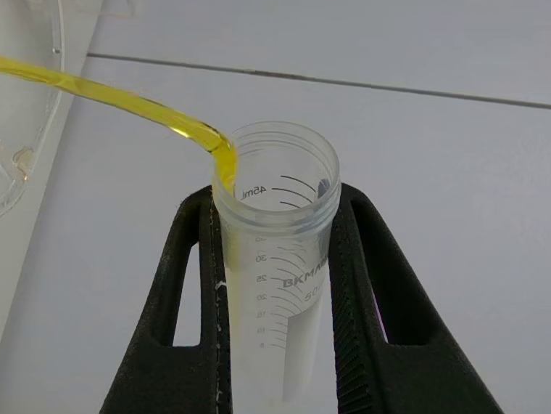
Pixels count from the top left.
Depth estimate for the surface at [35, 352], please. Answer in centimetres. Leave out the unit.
32.4
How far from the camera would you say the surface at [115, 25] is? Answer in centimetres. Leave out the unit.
43.3
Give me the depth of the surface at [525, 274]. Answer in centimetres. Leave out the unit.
37.4
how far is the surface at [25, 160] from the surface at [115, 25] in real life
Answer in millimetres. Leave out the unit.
177
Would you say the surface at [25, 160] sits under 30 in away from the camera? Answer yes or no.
yes
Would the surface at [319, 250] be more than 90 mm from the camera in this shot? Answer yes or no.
yes
